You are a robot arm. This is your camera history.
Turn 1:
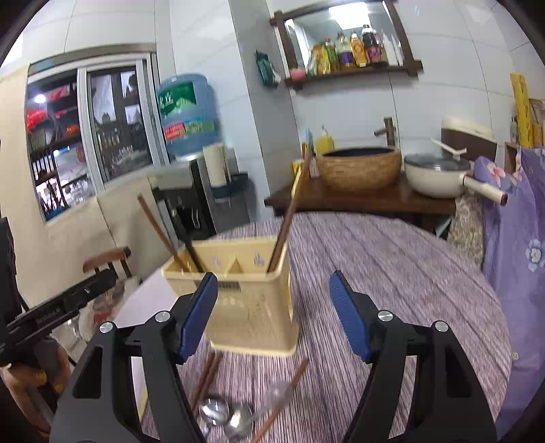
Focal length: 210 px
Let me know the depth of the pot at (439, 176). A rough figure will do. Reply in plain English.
The pot at (439, 176) has a depth from the camera of 0.51 m.
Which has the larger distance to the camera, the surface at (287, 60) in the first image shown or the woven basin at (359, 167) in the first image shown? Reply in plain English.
When the surface at (287, 60) in the first image shown and the woven basin at (359, 167) in the first image shown are compared by camera distance, the farther is the surface at (287, 60) in the first image shown.
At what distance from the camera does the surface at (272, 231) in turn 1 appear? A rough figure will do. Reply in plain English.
Along the camera's viewing axis, the surface at (272, 231) in turn 1 is 0.61 m out.
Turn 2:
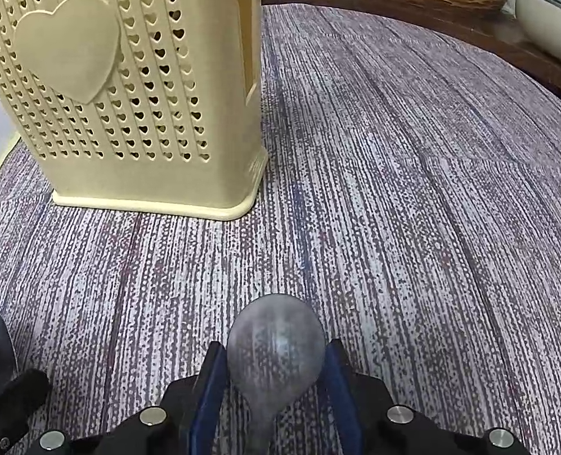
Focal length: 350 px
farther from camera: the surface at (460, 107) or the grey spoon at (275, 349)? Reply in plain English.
Of the pair the surface at (460, 107) and the grey spoon at (275, 349), the one farther out is the surface at (460, 107).
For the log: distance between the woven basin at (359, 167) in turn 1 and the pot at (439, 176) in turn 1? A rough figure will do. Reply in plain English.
The 3D distance between the woven basin at (359, 167) in turn 1 and the pot at (439, 176) in turn 1 comes to 0.29 m.
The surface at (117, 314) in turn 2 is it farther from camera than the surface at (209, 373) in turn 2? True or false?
True
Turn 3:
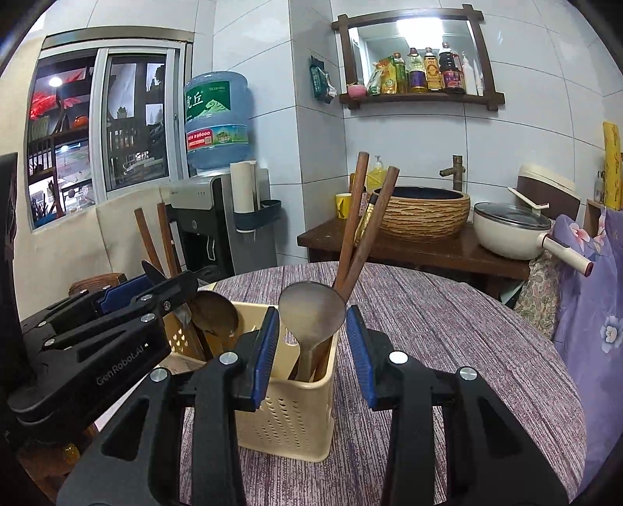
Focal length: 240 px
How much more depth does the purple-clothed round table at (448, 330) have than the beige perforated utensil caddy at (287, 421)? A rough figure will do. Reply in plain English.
The camera's distance to the purple-clothed round table at (448, 330) is greater than its distance to the beige perforated utensil caddy at (287, 421) by 0.20 m.
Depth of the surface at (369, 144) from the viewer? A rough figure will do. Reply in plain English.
The surface at (369, 144) lies at roughly 1.04 m from the camera.
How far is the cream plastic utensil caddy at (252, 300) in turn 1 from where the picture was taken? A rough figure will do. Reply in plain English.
From the lens, the cream plastic utensil caddy at (252, 300) in turn 1 is about 0.20 m away.
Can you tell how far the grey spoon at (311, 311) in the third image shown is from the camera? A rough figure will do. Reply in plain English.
In camera coordinates, the grey spoon at (311, 311) in the third image shown has a depth of 0.14 m.
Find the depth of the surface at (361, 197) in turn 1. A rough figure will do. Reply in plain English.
In camera coordinates, the surface at (361, 197) in turn 1 has a depth of 0.72 m.
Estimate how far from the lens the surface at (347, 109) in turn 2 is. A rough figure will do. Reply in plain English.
The camera is separated from the surface at (347, 109) in turn 2 by 0.24 m.
